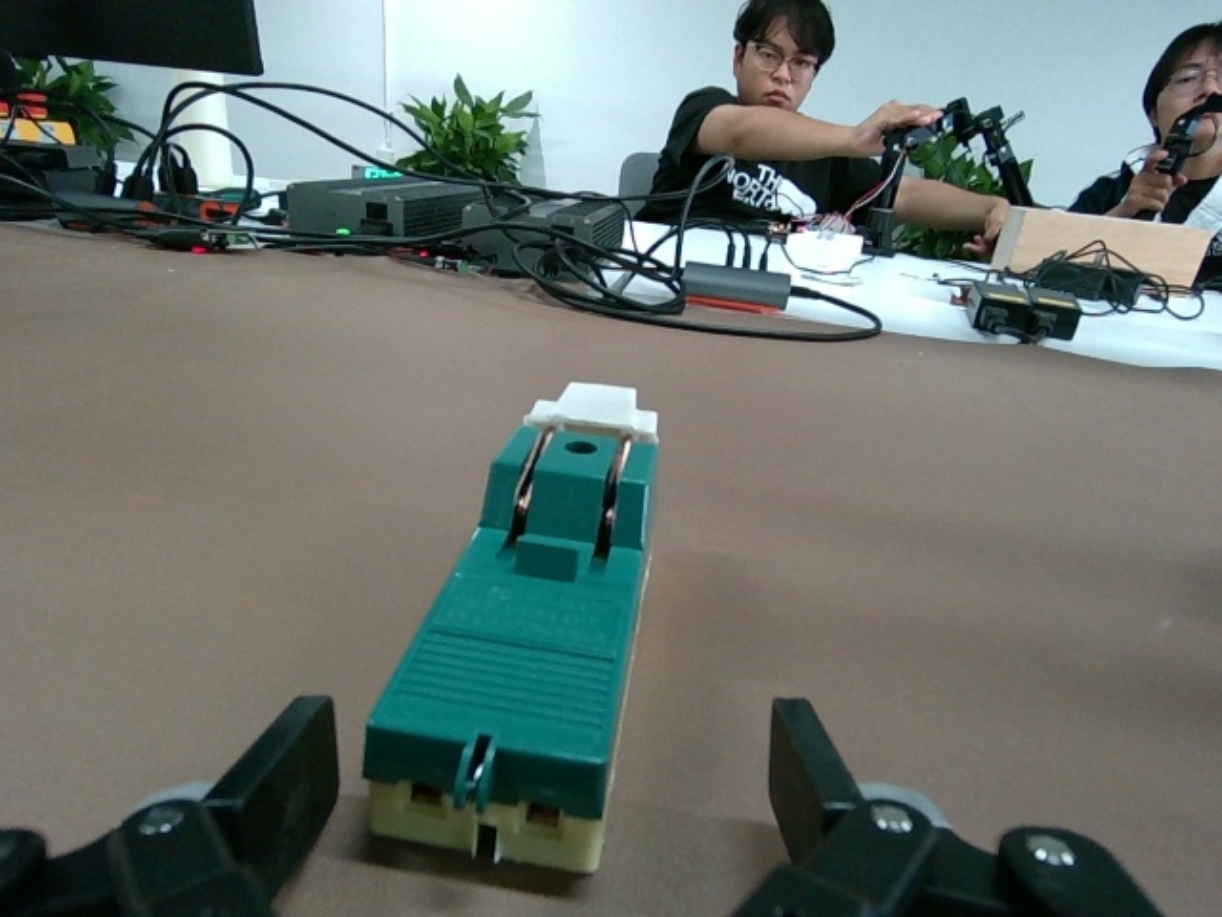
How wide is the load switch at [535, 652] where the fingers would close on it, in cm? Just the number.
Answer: 4.5
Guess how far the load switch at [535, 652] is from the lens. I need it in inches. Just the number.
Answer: 5.9
